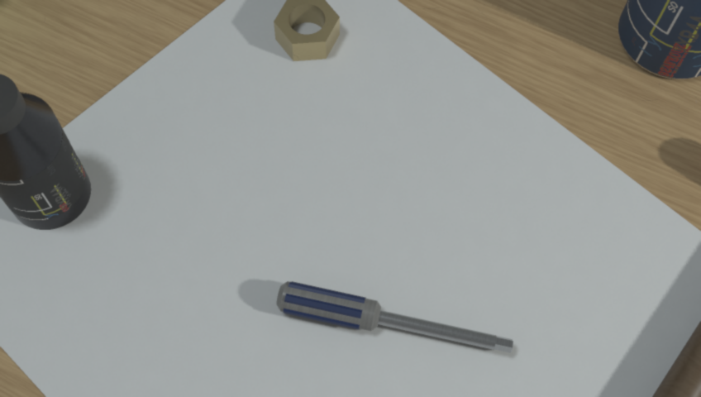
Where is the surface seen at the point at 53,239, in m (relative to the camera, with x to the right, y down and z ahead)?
(-0.182, 0.025, 0.549)

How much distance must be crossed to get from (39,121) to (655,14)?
377 millimetres

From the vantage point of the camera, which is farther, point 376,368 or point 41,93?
point 41,93

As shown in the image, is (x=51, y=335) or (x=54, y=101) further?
(x=54, y=101)

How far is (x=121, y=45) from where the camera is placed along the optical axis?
613 mm

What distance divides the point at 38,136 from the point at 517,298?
0.289m

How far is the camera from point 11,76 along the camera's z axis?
23.65 inches

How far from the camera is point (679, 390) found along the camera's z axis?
1.607 ft

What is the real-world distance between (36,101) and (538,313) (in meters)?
0.312

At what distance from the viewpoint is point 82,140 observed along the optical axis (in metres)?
0.580

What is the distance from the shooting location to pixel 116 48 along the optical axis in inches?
24.09

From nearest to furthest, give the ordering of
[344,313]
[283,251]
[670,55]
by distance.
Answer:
[344,313] < [283,251] < [670,55]

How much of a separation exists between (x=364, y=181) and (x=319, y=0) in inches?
5.19

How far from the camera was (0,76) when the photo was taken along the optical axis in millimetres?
467

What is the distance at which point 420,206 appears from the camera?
56.3 centimetres

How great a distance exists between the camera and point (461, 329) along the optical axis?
0.515 metres

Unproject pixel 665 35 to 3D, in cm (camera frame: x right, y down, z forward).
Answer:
(20.1, -10.4, 57.1)
